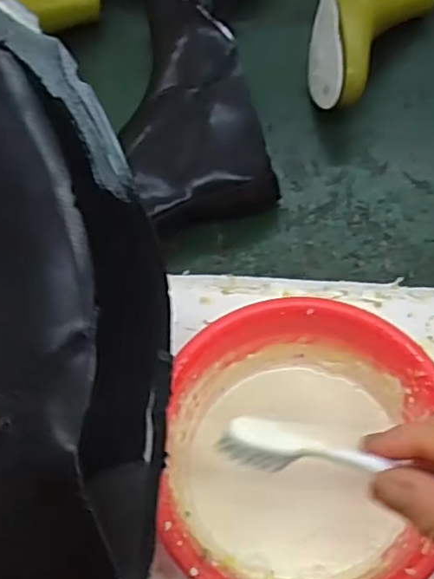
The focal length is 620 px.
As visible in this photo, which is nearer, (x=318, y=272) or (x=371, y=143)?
(x=318, y=272)

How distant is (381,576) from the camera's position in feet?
1.118

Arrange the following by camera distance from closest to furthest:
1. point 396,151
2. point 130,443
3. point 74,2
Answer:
point 130,443
point 396,151
point 74,2

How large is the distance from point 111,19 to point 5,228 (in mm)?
520

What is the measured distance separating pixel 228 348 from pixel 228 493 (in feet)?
0.330

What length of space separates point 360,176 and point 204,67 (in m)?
0.171

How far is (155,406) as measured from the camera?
280 millimetres

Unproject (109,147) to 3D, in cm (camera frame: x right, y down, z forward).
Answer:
(-4.9, -6.5, 29.1)

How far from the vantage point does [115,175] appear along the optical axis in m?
0.294

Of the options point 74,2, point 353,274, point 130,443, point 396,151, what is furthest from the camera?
point 74,2

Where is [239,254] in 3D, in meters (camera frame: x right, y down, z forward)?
(0.020, -0.030, 0.545)

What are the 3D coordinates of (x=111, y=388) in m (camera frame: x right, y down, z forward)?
(-0.048, 0.046, 0.280)

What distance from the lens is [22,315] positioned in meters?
0.243

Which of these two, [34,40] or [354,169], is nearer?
[34,40]

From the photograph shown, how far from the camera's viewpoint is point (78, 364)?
219mm

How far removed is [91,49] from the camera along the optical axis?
692 mm

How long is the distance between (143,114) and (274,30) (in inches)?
7.62

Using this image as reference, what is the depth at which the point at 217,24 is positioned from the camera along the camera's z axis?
57.3 centimetres

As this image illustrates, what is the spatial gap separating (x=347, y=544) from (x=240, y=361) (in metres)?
0.142

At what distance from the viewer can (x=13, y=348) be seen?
243mm

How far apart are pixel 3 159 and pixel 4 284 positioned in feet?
0.157

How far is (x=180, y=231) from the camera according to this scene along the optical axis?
54.6cm

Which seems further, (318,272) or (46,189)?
(318,272)
